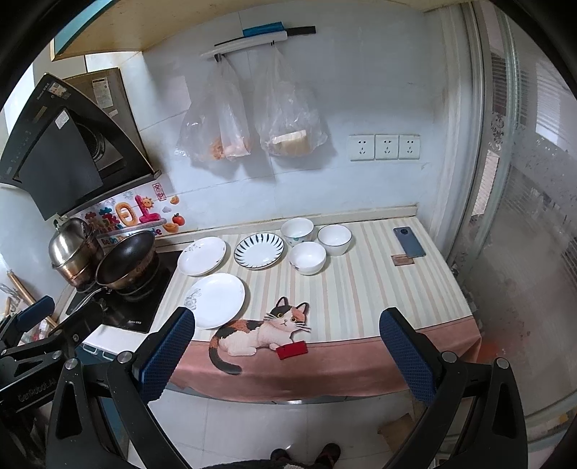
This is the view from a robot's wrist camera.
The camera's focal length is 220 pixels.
In this image, the depth of the flowered plate at (201, 256) is roughly 83 centimeters.
In camera coordinates, the blue-striped plate at (258, 251) has a depth of 80 centimeters.
Seen from the camera, the surface at (438, 218) lies at a depth of 68 centimeters.
Looking at the surface at (397, 300) and the surface at (151, 280), the one further back is the surface at (151, 280).
The picture puts the surface at (163, 275) at a depth of 78 centimeters.
